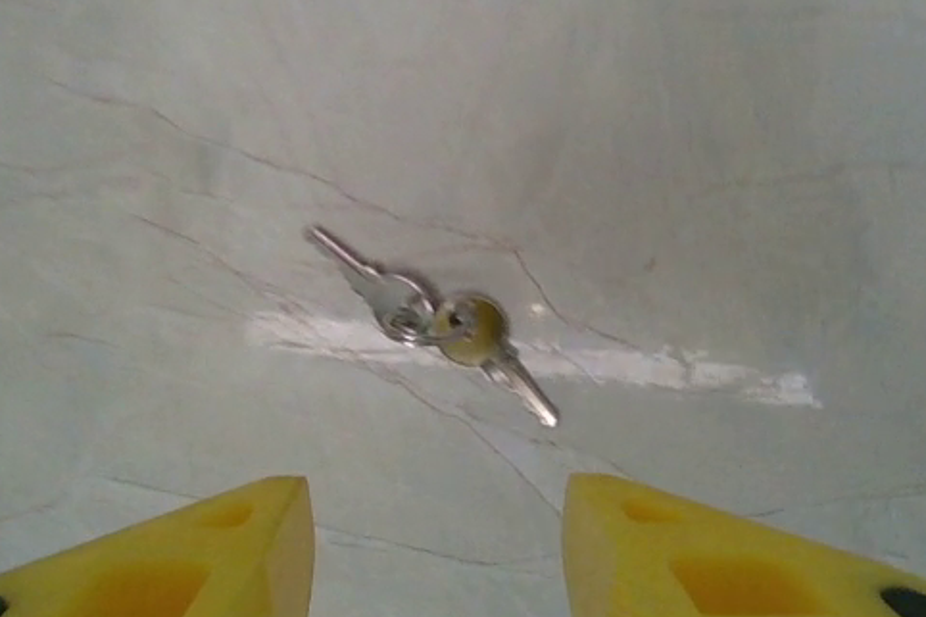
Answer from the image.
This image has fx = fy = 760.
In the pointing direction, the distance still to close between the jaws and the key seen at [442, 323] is 5.3 centimeters.
